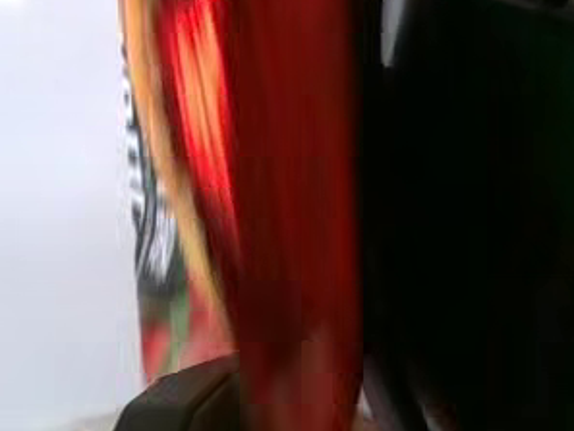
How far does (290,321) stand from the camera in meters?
0.09

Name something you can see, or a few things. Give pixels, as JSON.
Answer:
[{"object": "bag", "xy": [265, 236]}]

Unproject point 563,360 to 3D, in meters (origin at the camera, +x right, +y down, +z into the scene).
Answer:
(0.034, 0.018, 0.090)

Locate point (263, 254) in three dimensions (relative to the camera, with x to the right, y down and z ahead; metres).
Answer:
(-0.002, 0.004, 0.083)

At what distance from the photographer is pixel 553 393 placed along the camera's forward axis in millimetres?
92

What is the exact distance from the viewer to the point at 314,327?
0.280 feet

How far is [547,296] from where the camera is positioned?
89mm

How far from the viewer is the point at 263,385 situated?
0.09 m

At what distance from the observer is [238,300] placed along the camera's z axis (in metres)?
0.08

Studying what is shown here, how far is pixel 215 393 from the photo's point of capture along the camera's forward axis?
0.08 m

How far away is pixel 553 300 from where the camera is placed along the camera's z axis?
0.09 meters
